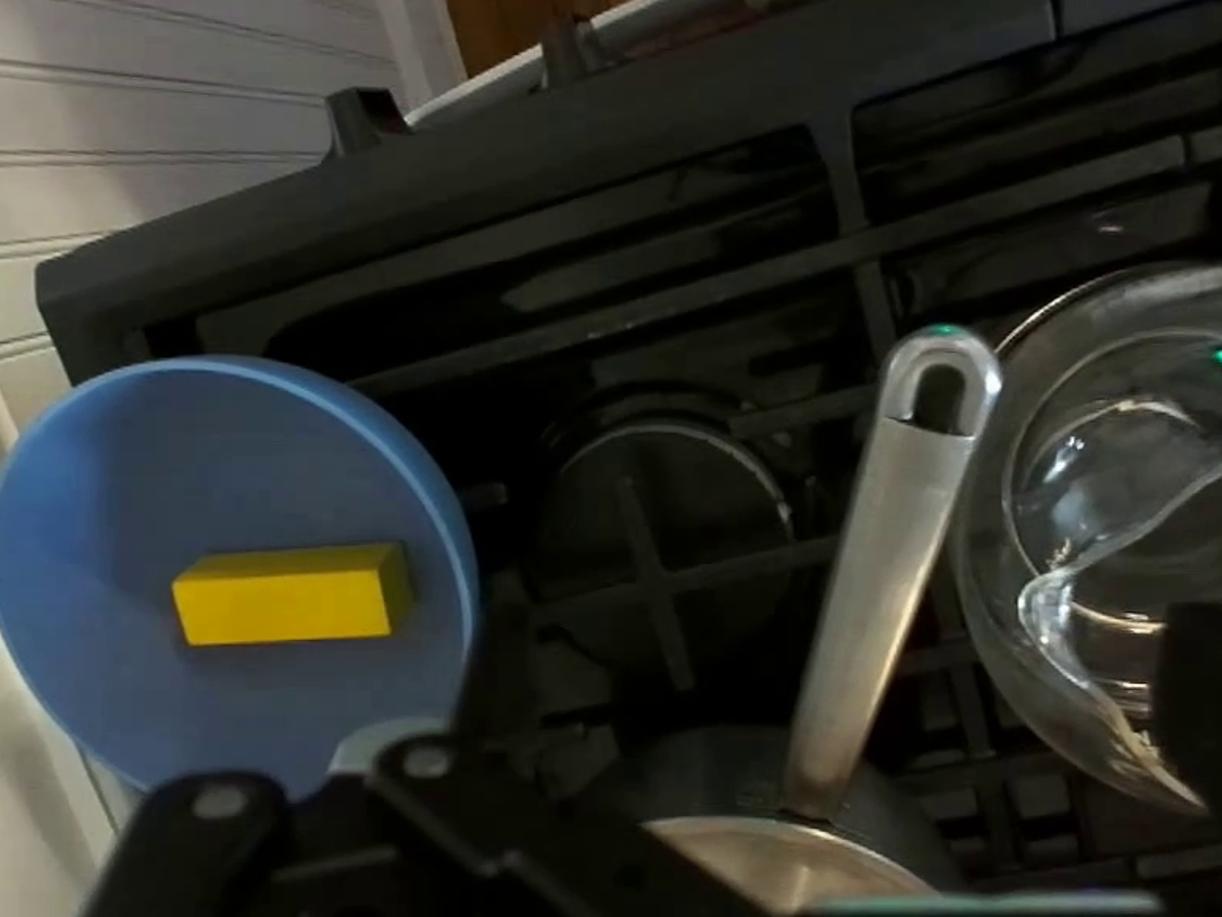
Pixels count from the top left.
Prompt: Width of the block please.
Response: ~3.4 cm

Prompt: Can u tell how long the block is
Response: ~8.8 cm

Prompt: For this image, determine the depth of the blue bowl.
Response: ~42.9 cm

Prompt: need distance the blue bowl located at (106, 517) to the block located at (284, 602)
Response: ~7.4 cm

